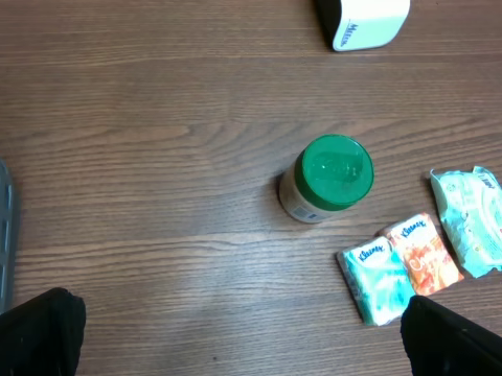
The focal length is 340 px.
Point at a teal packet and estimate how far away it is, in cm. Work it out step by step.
Pixel: (481, 225)
Endpoints: (459, 172), (498, 270)
Apparent size = √((498 - 459)² + (270 - 172)²) = 105 px
Actual size ≈ 10.9 cm
Depth = focal length × actual size / apparent size = 340 × 10.9 / 105 = 35.3 cm
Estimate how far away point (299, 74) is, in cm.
41.5
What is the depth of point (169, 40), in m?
0.406
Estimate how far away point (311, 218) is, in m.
0.335
